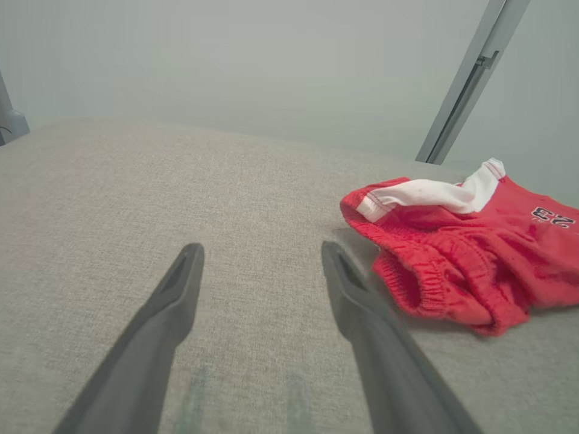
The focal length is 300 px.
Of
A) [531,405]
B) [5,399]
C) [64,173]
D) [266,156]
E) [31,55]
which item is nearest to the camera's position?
[5,399]

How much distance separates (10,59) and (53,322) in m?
0.73

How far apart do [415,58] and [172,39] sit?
1.585 ft

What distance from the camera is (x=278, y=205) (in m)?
0.27

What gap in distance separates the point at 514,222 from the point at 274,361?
20.2 cm

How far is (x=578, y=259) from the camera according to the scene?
20.6cm

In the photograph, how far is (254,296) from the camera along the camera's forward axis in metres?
0.18

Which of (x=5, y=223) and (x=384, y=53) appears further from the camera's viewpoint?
(x=384, y=53)

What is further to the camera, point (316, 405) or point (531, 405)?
point (531, 405)

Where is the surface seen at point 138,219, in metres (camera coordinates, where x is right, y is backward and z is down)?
(-0.118, -0.224, 0.002)

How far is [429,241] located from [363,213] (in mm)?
47

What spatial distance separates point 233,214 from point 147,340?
18.2cm

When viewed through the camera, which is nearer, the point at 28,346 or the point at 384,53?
the point at 28,346

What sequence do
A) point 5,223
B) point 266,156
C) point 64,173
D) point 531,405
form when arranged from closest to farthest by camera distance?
point 531,405
point 5,223
point 64,173
point 266,156

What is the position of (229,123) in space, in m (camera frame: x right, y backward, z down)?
(-0.137, -0.675, -0.212)

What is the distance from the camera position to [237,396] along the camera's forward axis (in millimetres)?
140

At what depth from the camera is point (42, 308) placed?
15.5cm

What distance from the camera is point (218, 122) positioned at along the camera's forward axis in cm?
67.2

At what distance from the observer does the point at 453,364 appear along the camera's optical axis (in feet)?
0.57

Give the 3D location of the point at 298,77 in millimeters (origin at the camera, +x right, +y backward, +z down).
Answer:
(17, -628, -289)

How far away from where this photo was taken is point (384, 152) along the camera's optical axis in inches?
28.56

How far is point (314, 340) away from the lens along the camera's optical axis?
0.552 feet

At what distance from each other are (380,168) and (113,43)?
0.57 meters
